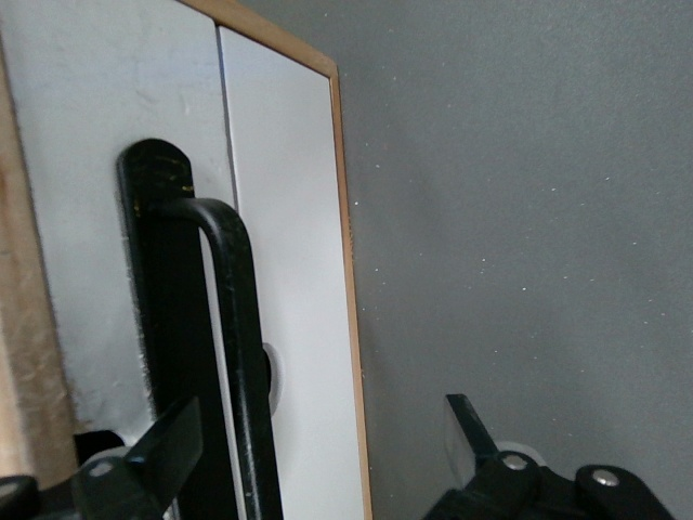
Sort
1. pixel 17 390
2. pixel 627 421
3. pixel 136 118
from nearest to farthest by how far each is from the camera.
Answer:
pixel 17 390 < pixel 136 118 < pixel 627 421

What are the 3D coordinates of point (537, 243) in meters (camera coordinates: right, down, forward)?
(0.110, -0.013, 0.245)

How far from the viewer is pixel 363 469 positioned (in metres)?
0.31

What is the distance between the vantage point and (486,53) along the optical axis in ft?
0.79

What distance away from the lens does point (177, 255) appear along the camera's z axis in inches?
5.78

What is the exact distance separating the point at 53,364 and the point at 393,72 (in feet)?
0.78

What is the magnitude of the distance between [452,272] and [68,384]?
0.693 ft

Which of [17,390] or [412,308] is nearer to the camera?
[17,390]

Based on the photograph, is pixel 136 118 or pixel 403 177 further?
pixel 403 177

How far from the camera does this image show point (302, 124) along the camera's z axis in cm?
23.6

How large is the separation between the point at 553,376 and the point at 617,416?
0.04 meters

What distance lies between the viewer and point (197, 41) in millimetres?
163

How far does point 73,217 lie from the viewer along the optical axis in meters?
0.12

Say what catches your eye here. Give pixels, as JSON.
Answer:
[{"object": "black wire handle", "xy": [234, 324]}]

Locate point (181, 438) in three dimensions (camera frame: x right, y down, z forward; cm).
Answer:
(-5.5, 5.6, 13.5)

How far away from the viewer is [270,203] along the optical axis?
204 millimetres

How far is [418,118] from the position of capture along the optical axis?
261mm

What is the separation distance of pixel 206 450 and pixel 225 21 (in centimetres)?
17.5
